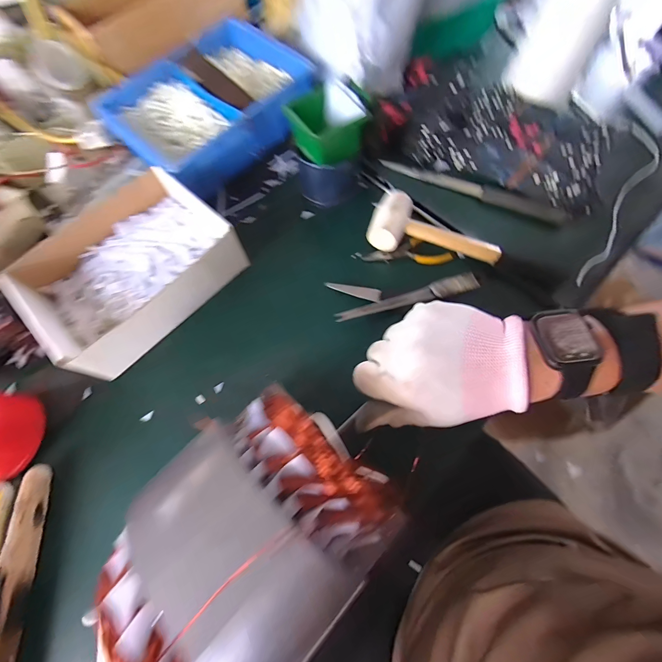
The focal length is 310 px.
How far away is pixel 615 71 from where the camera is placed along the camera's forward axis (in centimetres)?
57.3

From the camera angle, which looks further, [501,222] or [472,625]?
[501,222]

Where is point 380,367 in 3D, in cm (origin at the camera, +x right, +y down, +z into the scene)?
(3.7, 2.7, 23.5)

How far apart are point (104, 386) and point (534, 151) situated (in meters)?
0.701

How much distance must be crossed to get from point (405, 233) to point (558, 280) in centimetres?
21.7

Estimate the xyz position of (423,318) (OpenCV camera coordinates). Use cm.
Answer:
(7.0, -1.0, 23.5)

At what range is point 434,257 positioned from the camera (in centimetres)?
44.0

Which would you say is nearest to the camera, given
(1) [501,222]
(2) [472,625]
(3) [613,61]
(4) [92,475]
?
(2) [472,625]

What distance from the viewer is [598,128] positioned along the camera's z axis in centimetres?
47.3

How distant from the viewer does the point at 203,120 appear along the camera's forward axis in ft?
1.631

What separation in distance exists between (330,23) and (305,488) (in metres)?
0.641

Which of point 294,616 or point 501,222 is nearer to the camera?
point 294,616

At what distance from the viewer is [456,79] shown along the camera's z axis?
1.768 feet

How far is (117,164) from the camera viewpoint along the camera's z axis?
536 mm

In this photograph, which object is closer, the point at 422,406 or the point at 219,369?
the point at 422,406

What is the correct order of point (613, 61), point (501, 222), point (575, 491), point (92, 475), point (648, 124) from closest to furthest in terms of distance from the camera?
point (92, 475) < point (501, 222) < point (648, 124) < point (613, 61) < point (575, 491)

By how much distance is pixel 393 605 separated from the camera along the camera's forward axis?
1.344 feet

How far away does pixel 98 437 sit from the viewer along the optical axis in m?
0.387

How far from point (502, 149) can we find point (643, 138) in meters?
0.258

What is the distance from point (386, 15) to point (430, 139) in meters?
0.183

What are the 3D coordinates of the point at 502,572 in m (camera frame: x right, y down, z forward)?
(0.183, 0.258, 0.333)

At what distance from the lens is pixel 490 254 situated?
1.386 ft

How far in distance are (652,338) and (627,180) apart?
426 millimetres
